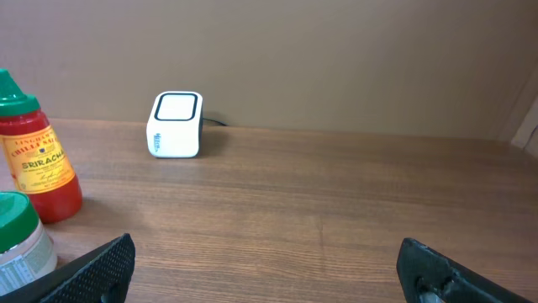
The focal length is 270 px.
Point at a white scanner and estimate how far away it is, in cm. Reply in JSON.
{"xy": [174, 122], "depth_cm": 48.0}
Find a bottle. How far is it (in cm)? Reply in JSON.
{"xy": [44, 176], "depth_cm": 31.0}
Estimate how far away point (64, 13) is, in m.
0.533
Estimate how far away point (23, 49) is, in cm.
56.9
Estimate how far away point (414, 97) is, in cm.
59.2
